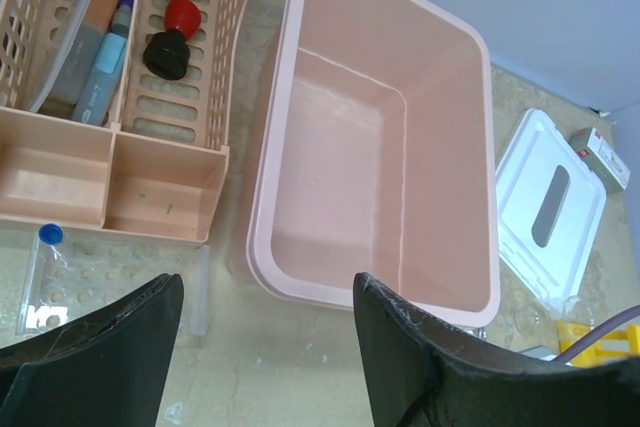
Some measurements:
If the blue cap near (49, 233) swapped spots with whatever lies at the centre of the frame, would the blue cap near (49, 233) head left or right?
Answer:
right
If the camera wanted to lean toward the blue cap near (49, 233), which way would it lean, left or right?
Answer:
left
